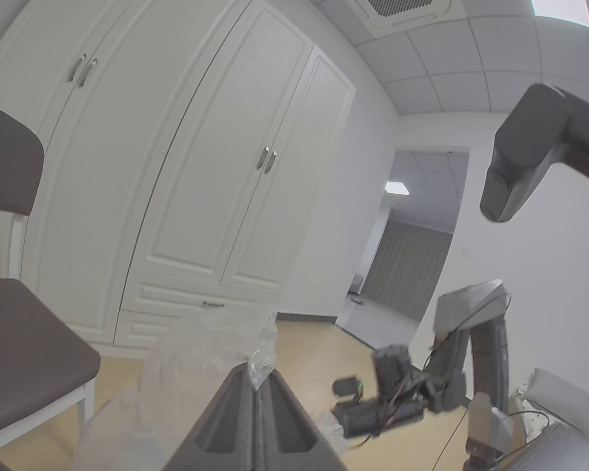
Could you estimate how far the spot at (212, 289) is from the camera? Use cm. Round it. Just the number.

91

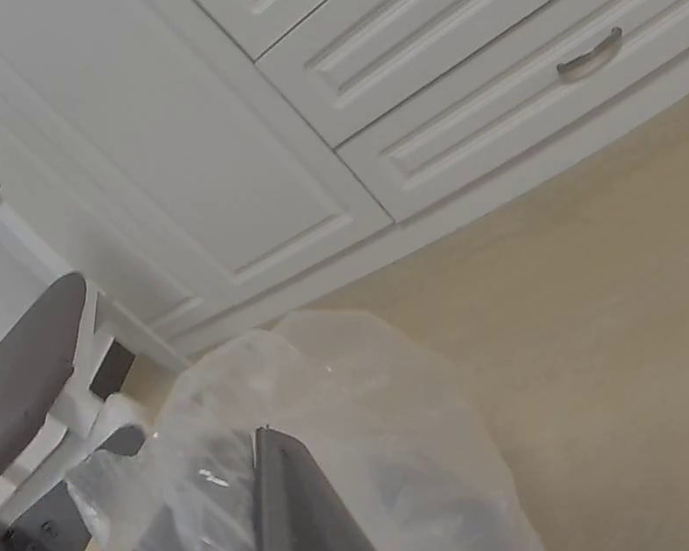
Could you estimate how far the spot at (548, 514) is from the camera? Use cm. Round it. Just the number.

43

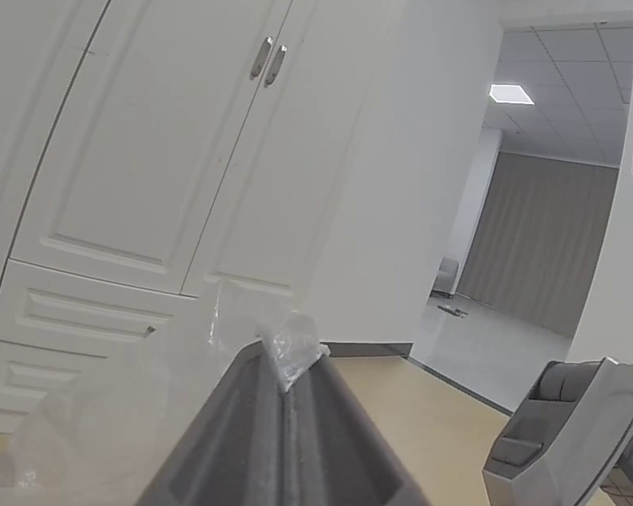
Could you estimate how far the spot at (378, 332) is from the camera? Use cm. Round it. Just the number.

258

